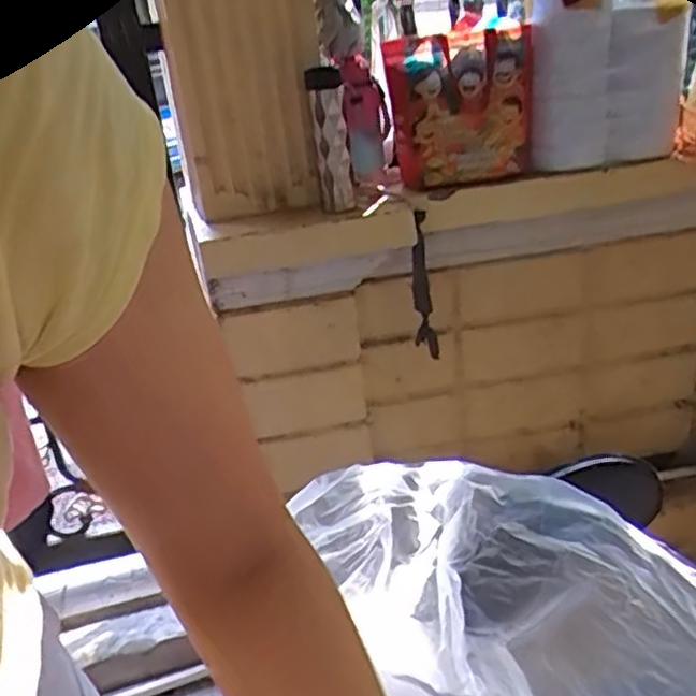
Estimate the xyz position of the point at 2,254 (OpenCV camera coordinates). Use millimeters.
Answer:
(-117, -32, 242)

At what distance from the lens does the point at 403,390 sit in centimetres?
155.8

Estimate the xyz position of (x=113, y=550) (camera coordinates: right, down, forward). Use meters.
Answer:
(-0.564, 0.487, 1.723)

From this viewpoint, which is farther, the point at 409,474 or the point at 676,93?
the point at 676,93

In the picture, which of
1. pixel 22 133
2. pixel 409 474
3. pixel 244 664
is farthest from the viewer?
pixel 409 474

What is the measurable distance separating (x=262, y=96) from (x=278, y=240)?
0.260 metres

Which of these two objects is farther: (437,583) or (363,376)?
(363,376)

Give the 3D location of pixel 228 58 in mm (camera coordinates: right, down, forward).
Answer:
(-213, -516, 1277)

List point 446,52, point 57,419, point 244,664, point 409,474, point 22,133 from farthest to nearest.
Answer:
1. point 446,52
2. point 409,474
3. point 244,664
4. point 57,419
5. point 22,133

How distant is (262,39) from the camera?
4.150ft

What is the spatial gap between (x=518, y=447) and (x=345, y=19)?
1061mm

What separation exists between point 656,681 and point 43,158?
30.20 inches

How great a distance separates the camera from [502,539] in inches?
30.40

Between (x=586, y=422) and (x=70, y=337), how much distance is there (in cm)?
162.5

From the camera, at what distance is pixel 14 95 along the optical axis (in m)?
0.232

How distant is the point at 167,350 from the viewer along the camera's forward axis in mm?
301

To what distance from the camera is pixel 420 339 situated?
1.476 m

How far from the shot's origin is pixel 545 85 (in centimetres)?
139.4

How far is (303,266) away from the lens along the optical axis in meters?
1.321

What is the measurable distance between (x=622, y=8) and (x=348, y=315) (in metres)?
0.786

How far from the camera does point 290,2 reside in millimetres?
1240

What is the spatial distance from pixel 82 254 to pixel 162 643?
148.9 centimetres

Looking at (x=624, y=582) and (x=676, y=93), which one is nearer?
(x=624, y=582)
